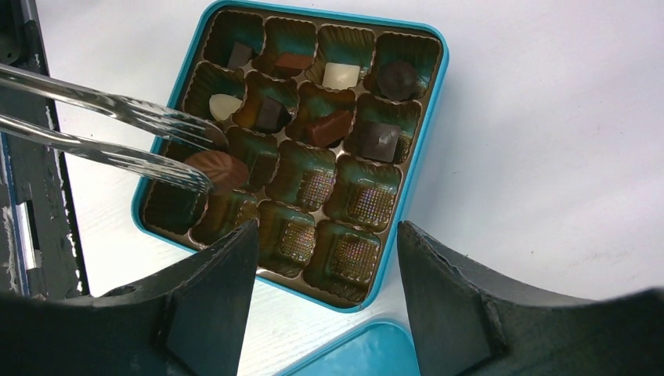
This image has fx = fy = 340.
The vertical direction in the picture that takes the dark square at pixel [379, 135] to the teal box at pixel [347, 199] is down.
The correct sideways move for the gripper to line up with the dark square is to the right.
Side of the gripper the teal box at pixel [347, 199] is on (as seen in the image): right
